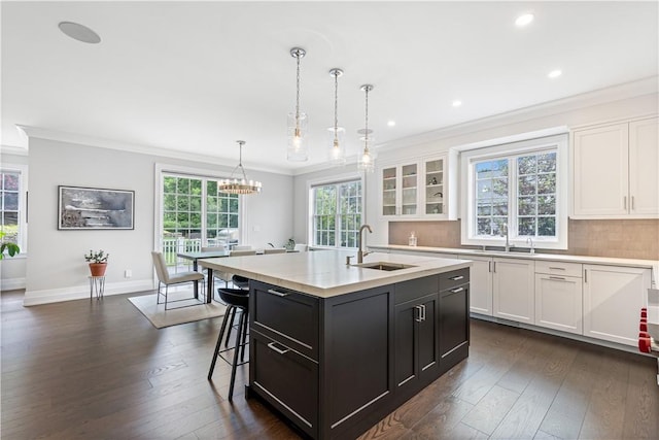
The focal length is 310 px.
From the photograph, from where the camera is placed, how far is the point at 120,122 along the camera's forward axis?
4.37 metres

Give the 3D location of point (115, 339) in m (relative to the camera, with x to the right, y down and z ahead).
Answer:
(-2.27, 1.27, 3.33)

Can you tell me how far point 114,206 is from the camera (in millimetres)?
5422

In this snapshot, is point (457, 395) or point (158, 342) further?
point (158, 342)

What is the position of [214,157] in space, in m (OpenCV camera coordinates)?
(-2.40, -1.31, 6.55)

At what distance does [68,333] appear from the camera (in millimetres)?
3514

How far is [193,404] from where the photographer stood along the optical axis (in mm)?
2156

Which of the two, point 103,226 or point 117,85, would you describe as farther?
point 103,226

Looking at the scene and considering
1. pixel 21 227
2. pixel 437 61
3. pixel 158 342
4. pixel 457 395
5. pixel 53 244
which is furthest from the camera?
pixel 21 227

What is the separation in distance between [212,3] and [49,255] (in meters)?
4.99

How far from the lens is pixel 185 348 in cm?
311

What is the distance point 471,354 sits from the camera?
298 cm

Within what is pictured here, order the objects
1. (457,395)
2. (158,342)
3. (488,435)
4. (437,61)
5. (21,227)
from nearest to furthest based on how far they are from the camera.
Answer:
(488,435)
(457,395)
(437,61)
(158,342)
(21,227)

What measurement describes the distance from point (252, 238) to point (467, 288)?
5354 millimetres

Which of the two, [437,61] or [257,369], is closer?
[257,369]

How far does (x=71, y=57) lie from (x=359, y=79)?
2520 mm

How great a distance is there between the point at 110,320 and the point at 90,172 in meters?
2.71

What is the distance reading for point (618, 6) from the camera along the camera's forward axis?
2033mm

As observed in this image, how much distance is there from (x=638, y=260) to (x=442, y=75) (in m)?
2.74

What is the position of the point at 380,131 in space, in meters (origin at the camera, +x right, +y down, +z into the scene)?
(0.77, -1.33, 4.73)

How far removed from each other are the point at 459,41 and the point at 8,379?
440cm

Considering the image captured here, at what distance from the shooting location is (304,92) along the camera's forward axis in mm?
3338

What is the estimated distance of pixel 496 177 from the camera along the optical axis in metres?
4.44
